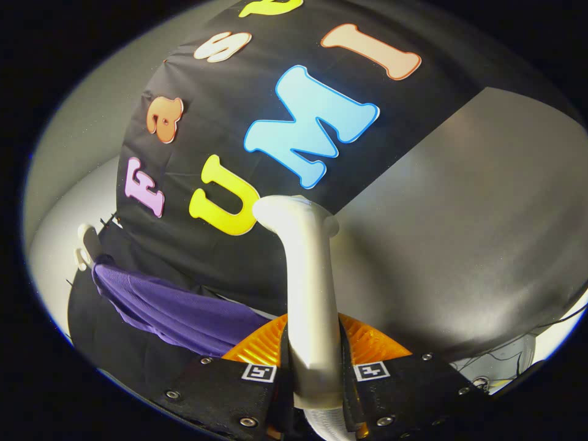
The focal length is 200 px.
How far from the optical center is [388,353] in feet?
0.23

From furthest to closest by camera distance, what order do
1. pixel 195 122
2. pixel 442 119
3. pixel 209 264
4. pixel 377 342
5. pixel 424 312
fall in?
1. pixel 209 264
2. pixel 195 122
3. pixel 442 119
4. pixel 424 312
5. pixel 377 342

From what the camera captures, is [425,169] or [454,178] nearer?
[454,178]

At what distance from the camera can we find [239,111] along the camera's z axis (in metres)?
0.50

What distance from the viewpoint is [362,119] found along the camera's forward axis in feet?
1.42

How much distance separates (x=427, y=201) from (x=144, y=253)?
1.42 metres

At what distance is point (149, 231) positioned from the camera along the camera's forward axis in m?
0.86

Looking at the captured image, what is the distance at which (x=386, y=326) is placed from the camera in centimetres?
16.7

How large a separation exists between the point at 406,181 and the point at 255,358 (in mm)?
298

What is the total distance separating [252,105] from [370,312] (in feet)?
2.01

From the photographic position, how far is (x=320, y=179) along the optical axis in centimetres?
56.9

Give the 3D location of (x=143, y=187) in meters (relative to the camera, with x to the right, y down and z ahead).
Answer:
(-0.720, -0.185, 0.744)

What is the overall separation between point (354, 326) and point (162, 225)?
1002 millimetres

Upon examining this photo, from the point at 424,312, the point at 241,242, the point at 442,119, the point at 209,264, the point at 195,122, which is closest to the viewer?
the point at 424,312

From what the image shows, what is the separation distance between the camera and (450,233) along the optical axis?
15.9cm

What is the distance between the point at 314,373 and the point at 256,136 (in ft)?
1.99

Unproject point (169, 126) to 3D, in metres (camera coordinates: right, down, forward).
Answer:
(-0.485, -0.411, 0.572)

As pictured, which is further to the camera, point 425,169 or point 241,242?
point 241,242

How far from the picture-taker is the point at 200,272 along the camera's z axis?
0.90m

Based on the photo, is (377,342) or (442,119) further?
(442,119)

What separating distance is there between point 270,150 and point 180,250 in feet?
2.32

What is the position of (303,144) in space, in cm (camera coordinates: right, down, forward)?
(2.2, -23.9, 51.8)

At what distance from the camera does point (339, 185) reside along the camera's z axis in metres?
0.57
